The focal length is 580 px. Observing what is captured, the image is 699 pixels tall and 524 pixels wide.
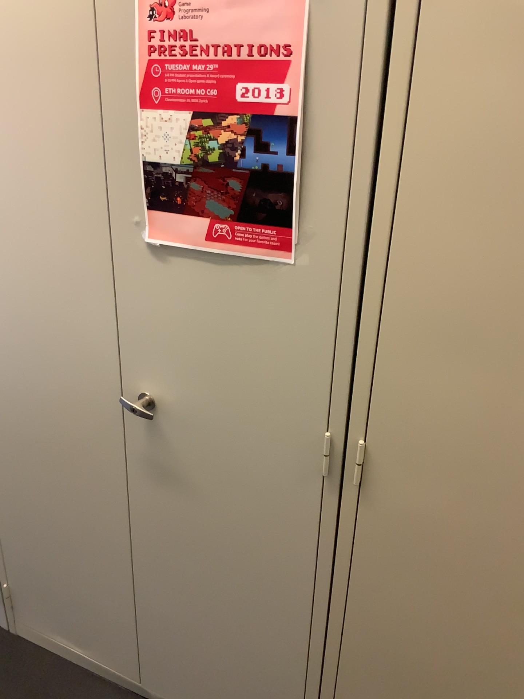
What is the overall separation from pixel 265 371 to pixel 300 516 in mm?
309

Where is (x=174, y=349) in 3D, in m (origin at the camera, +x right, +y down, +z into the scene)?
(-0.17, 0.02, 1.15)

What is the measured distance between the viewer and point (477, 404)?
36.0 inches

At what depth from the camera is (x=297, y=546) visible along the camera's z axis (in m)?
1.18

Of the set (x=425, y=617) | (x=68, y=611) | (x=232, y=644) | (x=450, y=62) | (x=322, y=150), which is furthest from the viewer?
(x=68, y=611)

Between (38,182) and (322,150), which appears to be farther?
(38,182)

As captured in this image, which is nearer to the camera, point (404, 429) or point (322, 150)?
point (322, 150)

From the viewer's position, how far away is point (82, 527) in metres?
1.48

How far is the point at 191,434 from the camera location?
3.96 feet

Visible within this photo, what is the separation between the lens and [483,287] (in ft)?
2.80

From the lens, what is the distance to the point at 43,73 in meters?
1.07

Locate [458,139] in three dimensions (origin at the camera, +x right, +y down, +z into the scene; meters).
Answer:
(0.27, -0.28, 0.80)

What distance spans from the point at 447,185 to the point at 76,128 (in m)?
0.68

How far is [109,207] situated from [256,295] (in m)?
0.34

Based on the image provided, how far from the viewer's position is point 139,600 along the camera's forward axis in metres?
1.48

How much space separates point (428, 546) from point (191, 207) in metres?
0.73

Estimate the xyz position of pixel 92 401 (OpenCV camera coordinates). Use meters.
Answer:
(-0.38, 0.13, 1.31)

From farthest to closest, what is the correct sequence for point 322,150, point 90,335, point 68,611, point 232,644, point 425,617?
point 68,611, point 232,644, point 90,335, point 425,617, point 322,150

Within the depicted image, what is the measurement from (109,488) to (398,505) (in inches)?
27.5

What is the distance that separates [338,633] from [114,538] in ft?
1.91

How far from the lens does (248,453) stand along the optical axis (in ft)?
3.80

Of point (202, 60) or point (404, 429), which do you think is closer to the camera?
point (202, 60)

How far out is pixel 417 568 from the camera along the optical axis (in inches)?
42.1
